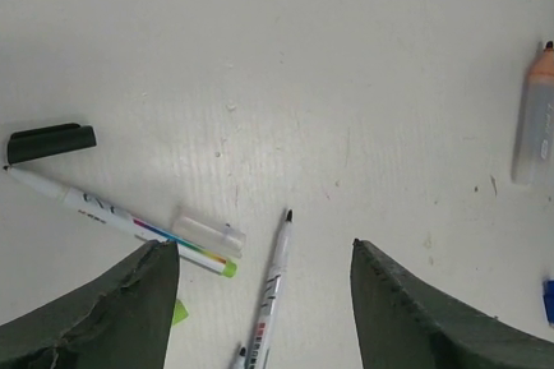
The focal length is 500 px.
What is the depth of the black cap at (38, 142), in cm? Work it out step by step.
True span ≈ 4.1 cm
Edge pixels: (7, 150), (94, 130)
Span in the image = √((94 − 7)² + (150 − 130)²) = 89 px
Depth = focal length × true span ÷ span in the image = 500 × 4.1 ÷ 89 = 23.0 cm
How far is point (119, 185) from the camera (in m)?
0.27
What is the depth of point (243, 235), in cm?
29.1
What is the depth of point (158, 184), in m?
0.27
